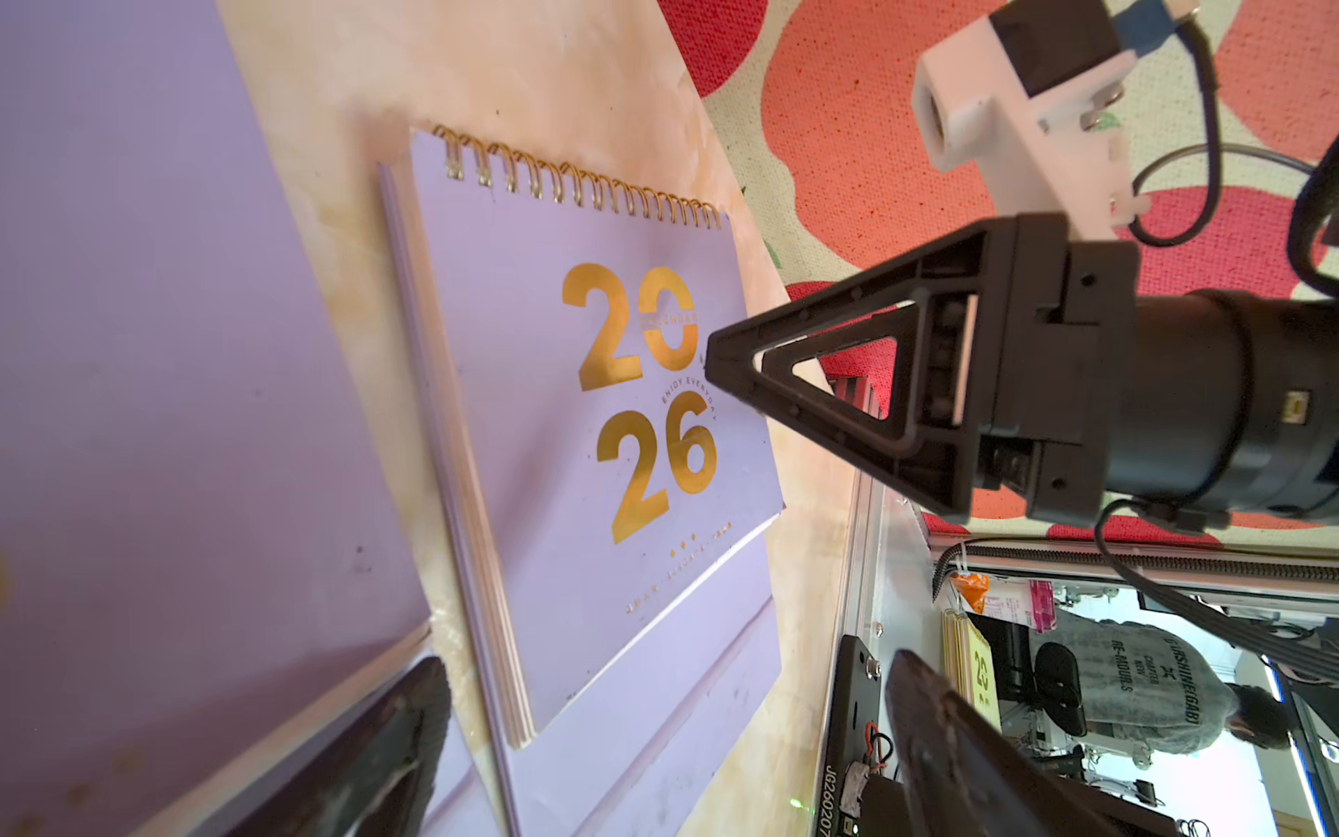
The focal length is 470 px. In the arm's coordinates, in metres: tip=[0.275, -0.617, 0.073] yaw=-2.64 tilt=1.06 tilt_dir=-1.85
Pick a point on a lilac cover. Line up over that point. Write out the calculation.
Lilac cover: at (593, 588)
Going straight down, the gripper lands at: (533, 639)
Gap right in the image ≈ 0.020 m
Gap up in the image ≈ 0.010 m
Image right, in the arm's axes = (cos(yaw), sin(yaw)) = (cos(-2.64), sin(-2.64)) = (-0.877, -0.481)
Image up, in the arm's axes = (-sin(yaw), cos(yaw)) = (0.481, -0.877)
Move = gap right · image right + gap up · image up = 0.020 · (-0.877, -0.481) + 0.010 · (0.481, -0.877) = (-0.013, -0.018) m
Goal = tip + move = (0.275, -0.617) + (-0.013, -0.018) = (0.262, -0.635) m
Length of the move = √((-0.013)² + (-0.018)²) = 0.022 m
Lined up to begin with (within 0.02 m)? 0.022 ≥ 0.02, so no
